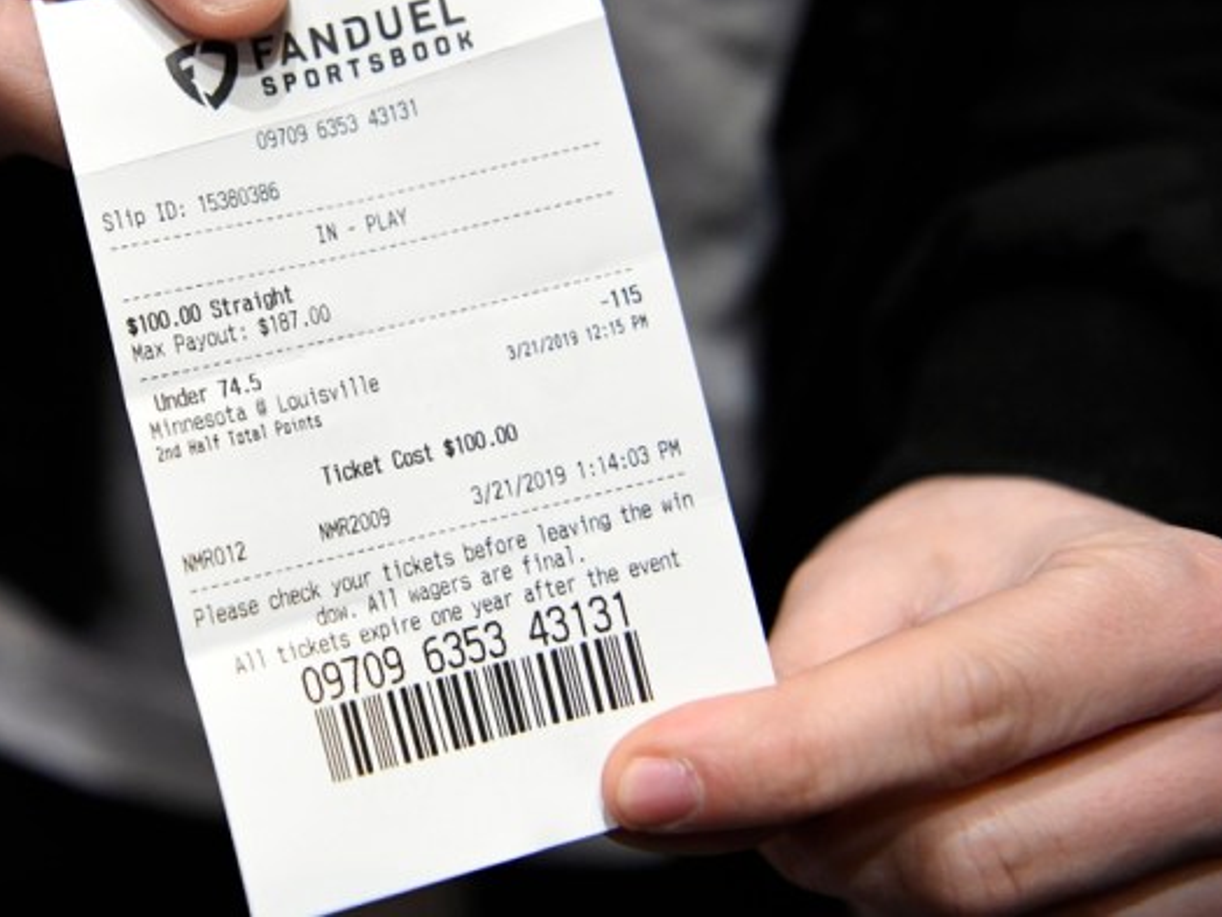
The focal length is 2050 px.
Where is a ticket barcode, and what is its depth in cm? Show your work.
Position in the image: (483, 705)
Edges: (322, 747), (644, 663)
Apparent span = √((644 − 322)² + (747 − 663)²) = 333 px
Real span ≈ 4.8 cm
Depth = focal length × real span / apparent span = 2050 × 4.8 / 333 = 29.5 cm
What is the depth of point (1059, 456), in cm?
35.0
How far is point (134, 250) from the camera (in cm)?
29.3
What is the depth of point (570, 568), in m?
0.297
